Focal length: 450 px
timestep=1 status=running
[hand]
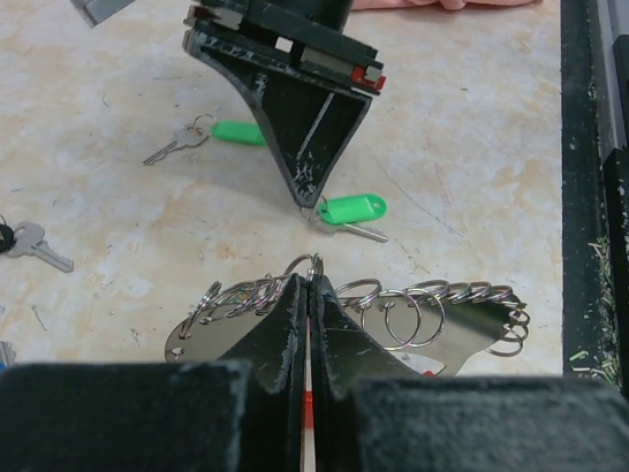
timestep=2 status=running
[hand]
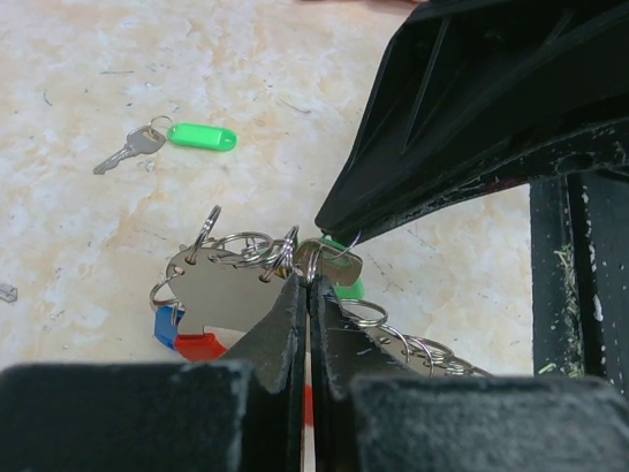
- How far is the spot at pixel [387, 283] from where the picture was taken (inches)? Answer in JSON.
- {"result_in": 11.0}
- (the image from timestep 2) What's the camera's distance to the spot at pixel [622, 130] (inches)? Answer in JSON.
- {"result_in": 4.5}
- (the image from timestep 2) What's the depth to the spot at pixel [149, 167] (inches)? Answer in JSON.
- {"result_in": 11.8}
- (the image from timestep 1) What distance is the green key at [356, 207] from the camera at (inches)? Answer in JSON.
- {"result_in": 11.9}
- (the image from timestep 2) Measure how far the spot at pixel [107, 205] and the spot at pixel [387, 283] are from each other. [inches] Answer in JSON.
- {"result_in": 7.2}
